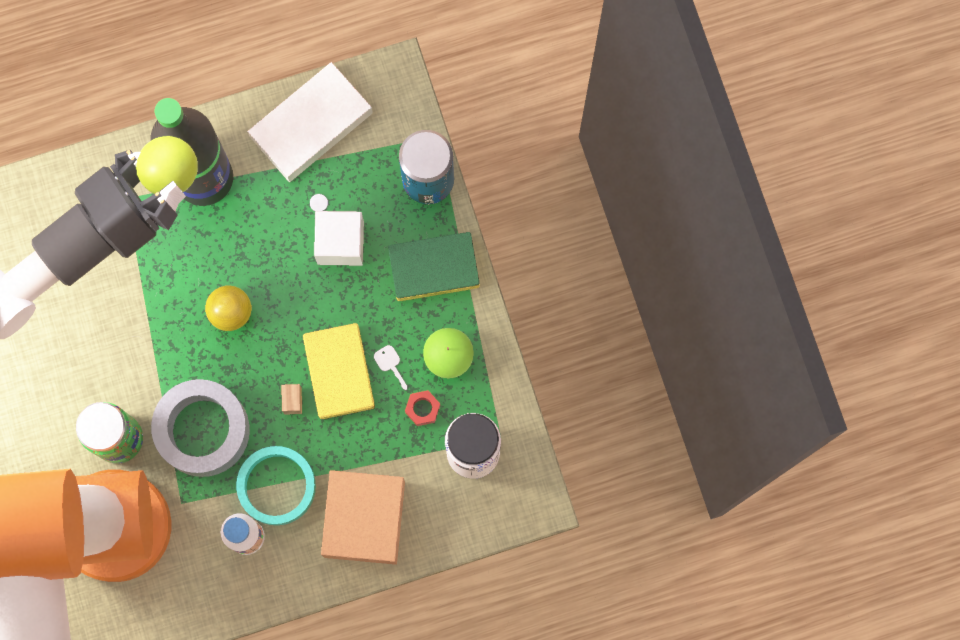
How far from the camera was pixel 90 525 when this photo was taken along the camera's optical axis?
6.874 ft

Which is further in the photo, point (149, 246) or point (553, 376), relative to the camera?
point (553, 376)

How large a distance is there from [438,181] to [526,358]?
0.936 m

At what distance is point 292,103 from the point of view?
2549 mm

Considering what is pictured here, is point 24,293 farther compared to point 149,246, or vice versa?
point 149,246

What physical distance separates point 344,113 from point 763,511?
1144 mm

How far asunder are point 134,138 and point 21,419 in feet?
1.262

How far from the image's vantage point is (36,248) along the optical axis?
7.159 ft

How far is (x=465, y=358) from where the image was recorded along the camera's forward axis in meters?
2.472

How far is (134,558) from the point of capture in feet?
7.691

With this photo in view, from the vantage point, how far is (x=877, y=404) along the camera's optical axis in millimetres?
3334

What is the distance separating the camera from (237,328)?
8.197 feet

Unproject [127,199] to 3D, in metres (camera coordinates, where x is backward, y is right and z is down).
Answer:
(-2.171, -0.381, -0.130)

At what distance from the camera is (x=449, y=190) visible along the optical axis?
253.9cm

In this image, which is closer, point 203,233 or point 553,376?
point 203,233

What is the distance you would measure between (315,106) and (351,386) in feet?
1.186

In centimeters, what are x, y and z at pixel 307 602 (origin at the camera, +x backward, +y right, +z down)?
(-246.7, -21.2, 34.7)

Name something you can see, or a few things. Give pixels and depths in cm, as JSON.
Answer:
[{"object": "coin", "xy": [318, 202], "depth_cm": 255.4}, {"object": "ball", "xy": [228, 308], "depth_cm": 247.5}]
